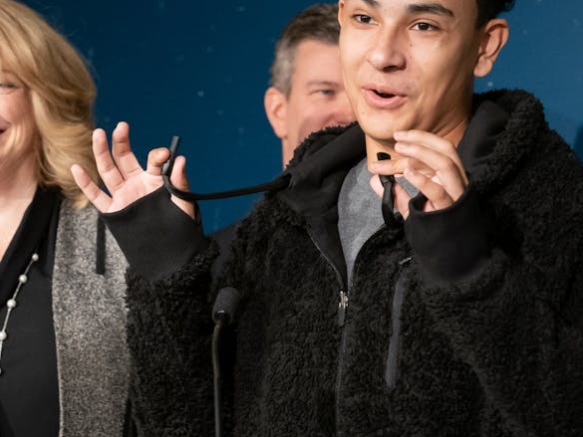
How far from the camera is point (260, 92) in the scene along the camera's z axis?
16.3ft

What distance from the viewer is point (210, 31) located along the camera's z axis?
16.7 feet

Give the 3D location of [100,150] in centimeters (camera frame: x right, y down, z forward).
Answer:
(-21, -8, 200)

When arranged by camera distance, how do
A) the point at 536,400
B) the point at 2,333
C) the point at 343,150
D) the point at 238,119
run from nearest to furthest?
1. the point at 536,400
2. the point at 343,150
3. the point at 2,333
4. the point at 238,119

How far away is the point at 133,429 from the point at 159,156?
2.36 feet

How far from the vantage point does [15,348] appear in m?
2.57

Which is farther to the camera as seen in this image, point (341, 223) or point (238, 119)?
point (238, 119)

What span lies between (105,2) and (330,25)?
5.62ft

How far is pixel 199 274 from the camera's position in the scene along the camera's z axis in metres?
2.00

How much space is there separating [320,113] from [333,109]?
0.09 feet

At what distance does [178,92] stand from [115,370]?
2.65 meters

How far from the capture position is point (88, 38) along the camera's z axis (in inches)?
211

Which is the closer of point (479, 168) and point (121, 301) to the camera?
point (479, 168)

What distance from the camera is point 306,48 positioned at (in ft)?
12.3

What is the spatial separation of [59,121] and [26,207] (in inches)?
5.5

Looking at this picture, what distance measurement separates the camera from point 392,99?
2.01 m

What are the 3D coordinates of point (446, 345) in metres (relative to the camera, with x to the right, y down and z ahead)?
(0.16, 0.13, 1.88)

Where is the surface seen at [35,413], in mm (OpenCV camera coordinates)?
(-361, 275, 2546)

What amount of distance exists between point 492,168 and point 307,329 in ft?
0.88

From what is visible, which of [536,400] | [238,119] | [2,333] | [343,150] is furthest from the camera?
[238,119]

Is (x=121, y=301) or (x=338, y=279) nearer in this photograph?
(x=338, y=279)

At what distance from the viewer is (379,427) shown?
1891mm

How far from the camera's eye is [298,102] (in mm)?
3695
